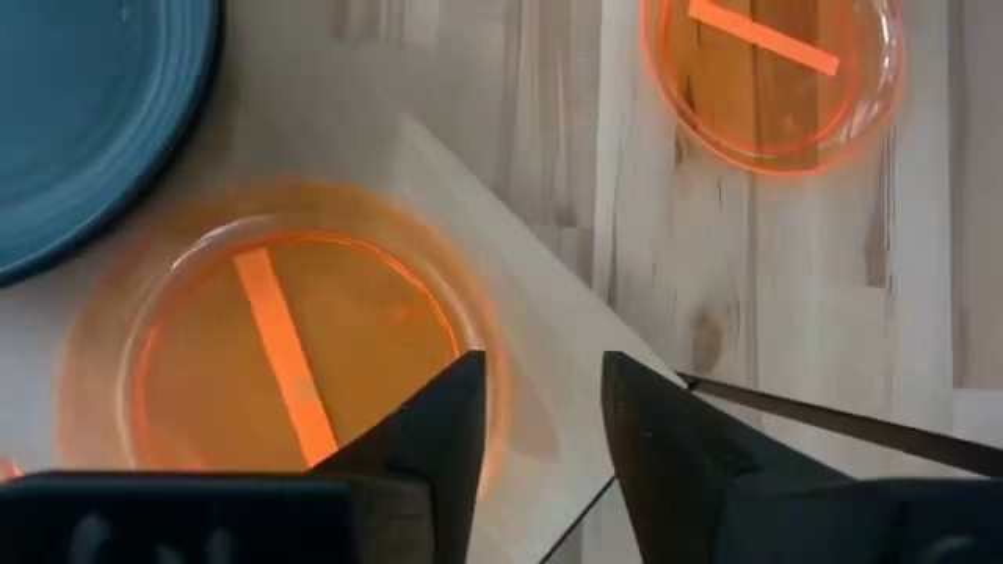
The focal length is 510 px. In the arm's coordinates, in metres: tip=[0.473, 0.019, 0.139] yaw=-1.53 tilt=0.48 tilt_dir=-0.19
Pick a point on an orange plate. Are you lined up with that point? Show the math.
Orange plate: at (290, 345)
Spot straight below the gripper: (502, 360)
Error right in the picture ≈ -0.081 m
Error up in the picture ≈ 0.005 m
Picture right, in the arm's axes = (cos(yaw), sin(yaw)) = (cos(-1.53), sin(-1.53)) = (0.041, -0.999)
Picture up, in the arm's axes = (-sin(yaw), cos(yaw)) = (0.999, 0.041)
Move = error right * picture right + error up * picture up = -0.081 * (0.041, -0.999) + 0.005 * (0.999, 0.041) = (0.002, 0.081) m
Target = tip + move = (0.473, 0.019) + (0.002, 0.081) = (0.475, 0.100) m
Length of the move = sqrt(0.002^2 + 0.081^2) = 0.081 m
Lined up (within 0.02 m)? 0.081 >= 0.02, so no
